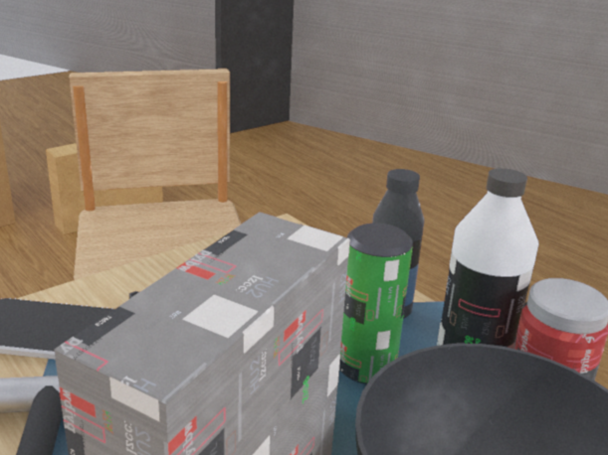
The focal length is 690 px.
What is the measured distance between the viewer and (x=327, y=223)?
2943mm

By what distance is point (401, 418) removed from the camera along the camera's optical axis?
508 millimetres

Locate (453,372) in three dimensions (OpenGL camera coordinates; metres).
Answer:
(0.112, -0.109, -0.525)

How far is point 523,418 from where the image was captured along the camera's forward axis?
1.708 ft

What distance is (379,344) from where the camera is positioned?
577 millimetres

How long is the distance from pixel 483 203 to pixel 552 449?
0.19 meters

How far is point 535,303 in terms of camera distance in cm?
54.2

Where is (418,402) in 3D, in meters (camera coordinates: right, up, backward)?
(0.085, -0.130, -0.518)

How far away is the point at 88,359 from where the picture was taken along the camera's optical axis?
28.6 centimetres

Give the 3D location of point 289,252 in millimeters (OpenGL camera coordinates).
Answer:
(-8, -14, -374)

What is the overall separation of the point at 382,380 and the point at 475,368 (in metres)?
0.08

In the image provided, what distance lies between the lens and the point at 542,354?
0.54 meters

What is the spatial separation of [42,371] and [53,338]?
1.39 inches

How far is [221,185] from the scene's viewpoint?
1985 millimetres

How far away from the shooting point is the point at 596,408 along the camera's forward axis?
48.9 cm

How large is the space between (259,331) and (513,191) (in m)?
0.30

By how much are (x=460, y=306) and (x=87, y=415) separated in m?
0.37
